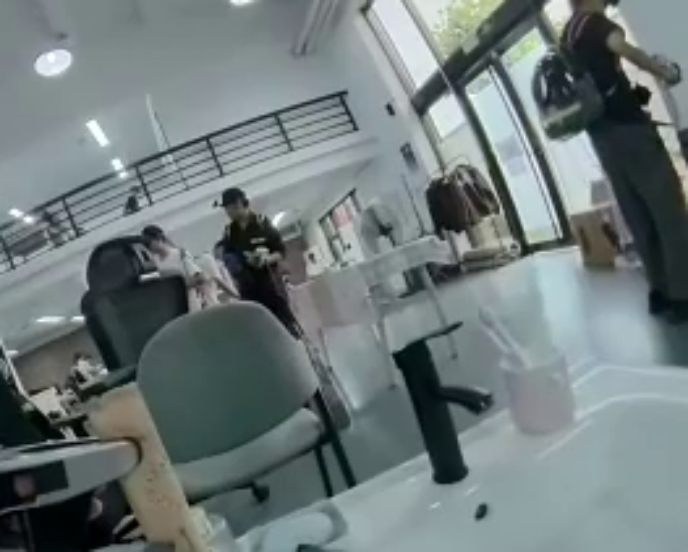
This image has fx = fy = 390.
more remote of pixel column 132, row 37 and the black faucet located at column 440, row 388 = pixel column 132, row 37
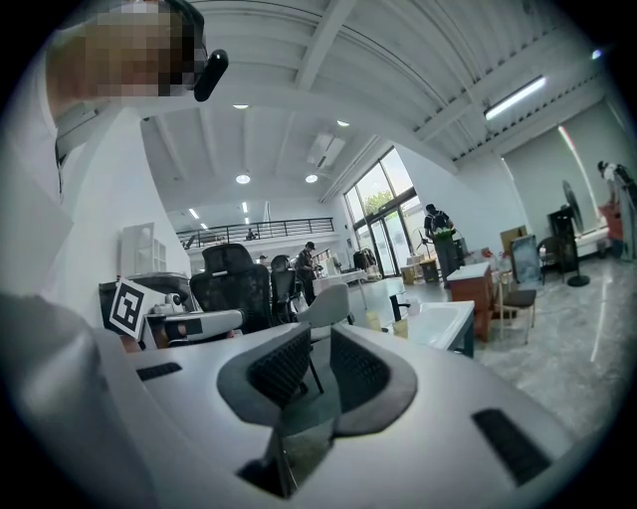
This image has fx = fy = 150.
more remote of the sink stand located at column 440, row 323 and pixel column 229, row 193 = pixel column 229, row 193
